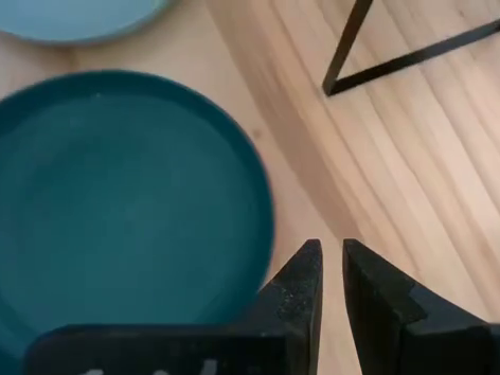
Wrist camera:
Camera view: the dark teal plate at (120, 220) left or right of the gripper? Left
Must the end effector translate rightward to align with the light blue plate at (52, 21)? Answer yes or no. No
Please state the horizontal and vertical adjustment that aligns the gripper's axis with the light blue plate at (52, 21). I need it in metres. 0.194 metres to the left, 0.086 metres up
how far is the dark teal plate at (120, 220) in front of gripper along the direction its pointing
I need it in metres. 0.114 metres
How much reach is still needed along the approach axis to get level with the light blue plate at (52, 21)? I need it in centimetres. 18.1 centimetres
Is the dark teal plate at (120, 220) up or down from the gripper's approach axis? Down
